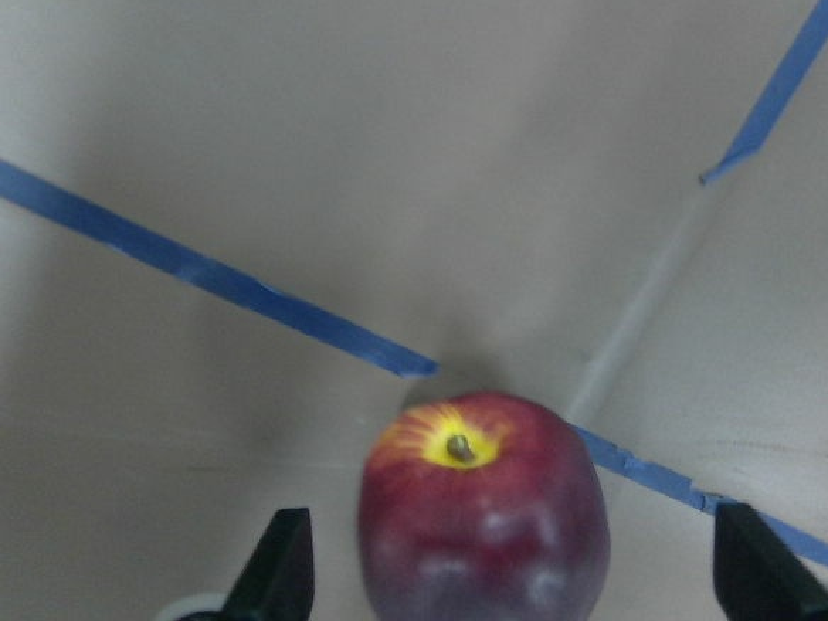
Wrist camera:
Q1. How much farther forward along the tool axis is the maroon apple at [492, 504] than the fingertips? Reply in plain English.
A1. The along-axis distance from the fingertips to the maroon apple at [492, 504] works out to 3.7 cm.

